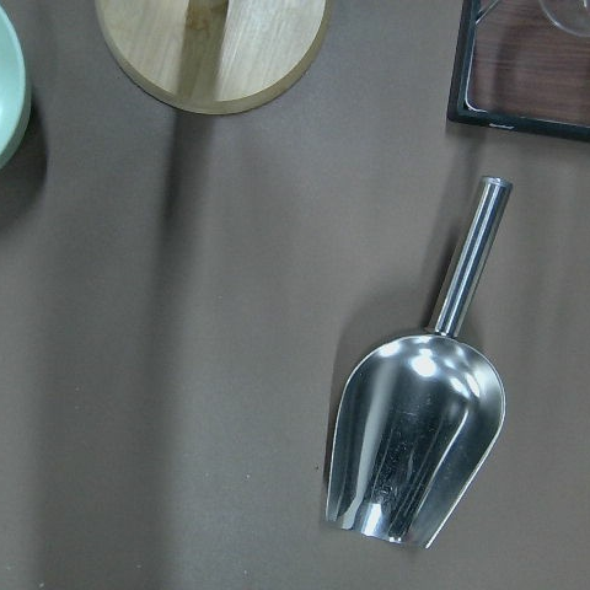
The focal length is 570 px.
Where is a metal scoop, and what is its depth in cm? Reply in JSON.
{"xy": [422, 411], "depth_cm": 35.6}
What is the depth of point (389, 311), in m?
0.378
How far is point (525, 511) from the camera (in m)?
0.384
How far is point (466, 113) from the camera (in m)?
0.362
